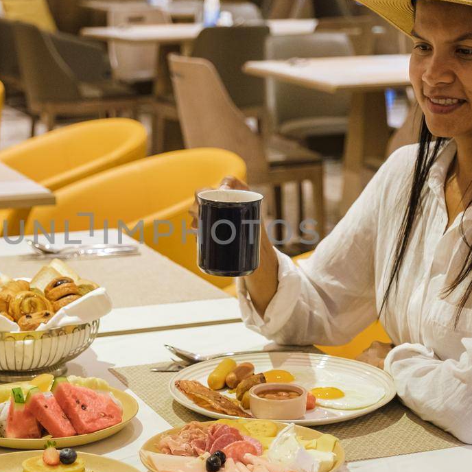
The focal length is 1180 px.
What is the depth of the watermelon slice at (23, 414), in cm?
143.2
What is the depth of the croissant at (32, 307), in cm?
166.3
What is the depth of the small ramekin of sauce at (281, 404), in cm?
151.8
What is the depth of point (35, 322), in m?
1.64
